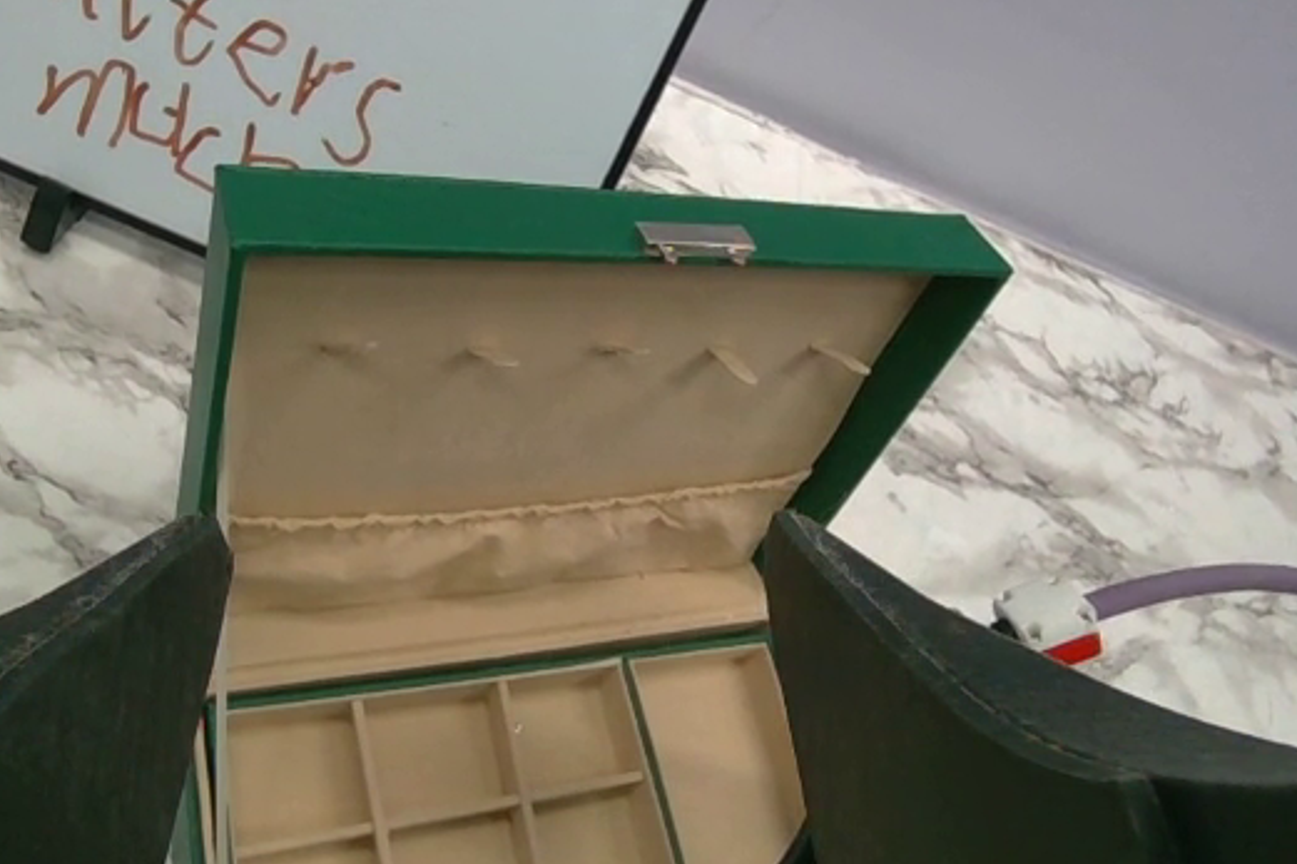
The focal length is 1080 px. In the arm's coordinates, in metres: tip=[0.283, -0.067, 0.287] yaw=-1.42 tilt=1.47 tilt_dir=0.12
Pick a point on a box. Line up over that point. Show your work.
Box: pixel (531, 379)
Spot straight below the gripper: (242, 856)
Gap right in the image ≈ 0.049 m
Gap up in the image ≈ 0.113 m
Image right, in the arm's axes = (cos(yaw), sin(yaw)) = (cos(-1.42), sin(-1.42)) = (0.150, -0.989)
Image up, in the arm's axes = (-sin(yaw), cos(yaw)) = (0.989, 0.150)
Move = gap right * image right + gap up * image up = 0.049 * (0.150, -0.989) + 0.113 * (0.989, 0.150) = (0.119, -0.032) m
Target = tip + move = (0.283, -0.067) + (0.119, -0.032) = (0.402, -0.099) m
Distance to move = sqrt(0.119^2 + (-0.032)^2) = 0.123 m
Already lined up (within 0.02 m)? 0.123 >= 0.02, so no
